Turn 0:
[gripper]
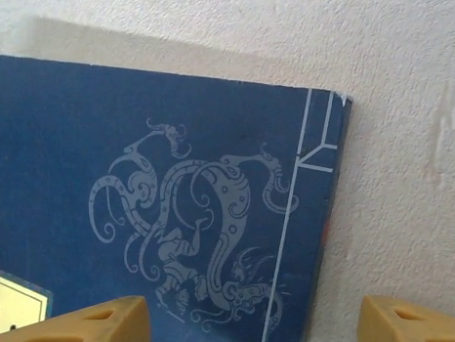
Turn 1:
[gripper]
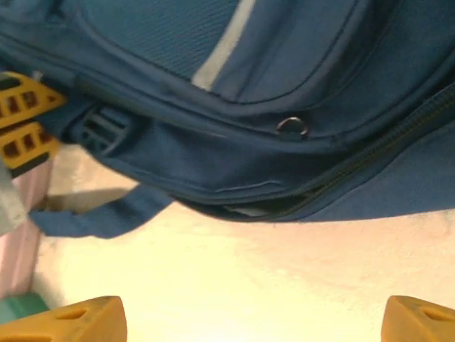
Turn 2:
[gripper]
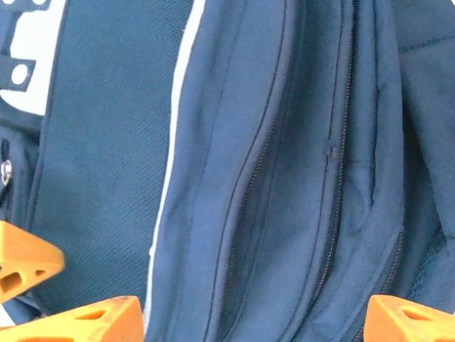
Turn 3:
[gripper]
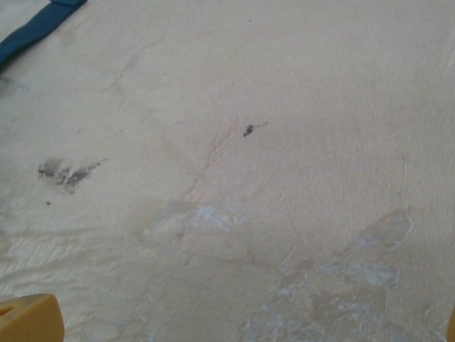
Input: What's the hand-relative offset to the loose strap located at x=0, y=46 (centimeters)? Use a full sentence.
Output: The hand-frame displacement from the fingertips to the loose strap located at x=0, y=46 is 17.9cm left, 3.3cm up and 20.7cm forward.
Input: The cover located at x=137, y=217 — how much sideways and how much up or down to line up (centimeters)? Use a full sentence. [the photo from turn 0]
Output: To face the cover located at x=137, y=217 head-on, the hand should translate 3.5cm left and 1.1cm up.
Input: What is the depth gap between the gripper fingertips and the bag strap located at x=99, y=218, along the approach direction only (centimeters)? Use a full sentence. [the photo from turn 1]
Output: Projected onto the approach axis, the distance from the fingertips to the bag strap located at x=99, y=218 comes to 14.9cm.
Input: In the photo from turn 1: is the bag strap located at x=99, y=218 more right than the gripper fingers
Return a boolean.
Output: False
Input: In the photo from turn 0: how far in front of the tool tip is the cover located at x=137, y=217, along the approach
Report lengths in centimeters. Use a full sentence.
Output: Projected onto the approach axis, the distance from the fingertips to the cover located at x=137, y=217 comes to 2.7cm.
